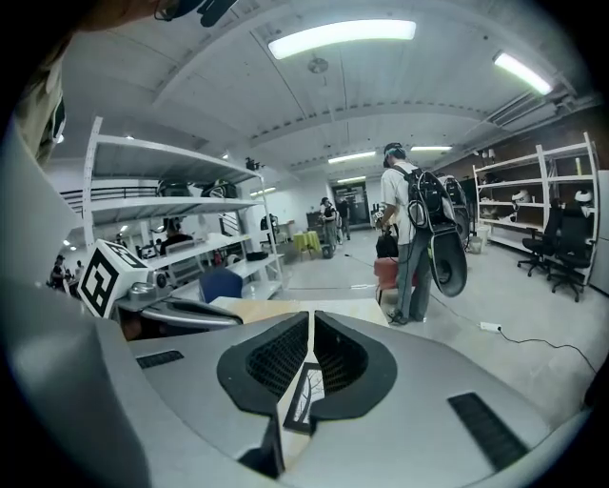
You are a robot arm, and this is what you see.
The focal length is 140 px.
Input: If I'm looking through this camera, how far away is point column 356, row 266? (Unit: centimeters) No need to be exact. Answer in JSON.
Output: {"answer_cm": 290}
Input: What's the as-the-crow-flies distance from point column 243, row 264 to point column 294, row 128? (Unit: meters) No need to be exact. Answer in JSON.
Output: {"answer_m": 2.53}
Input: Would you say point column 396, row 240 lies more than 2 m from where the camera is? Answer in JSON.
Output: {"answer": false}
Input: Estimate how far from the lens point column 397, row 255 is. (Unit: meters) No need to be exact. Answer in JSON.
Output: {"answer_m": 1.43}
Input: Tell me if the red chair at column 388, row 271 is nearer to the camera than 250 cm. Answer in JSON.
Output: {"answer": true}
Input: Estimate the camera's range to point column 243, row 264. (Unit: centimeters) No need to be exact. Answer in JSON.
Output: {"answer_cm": 196}
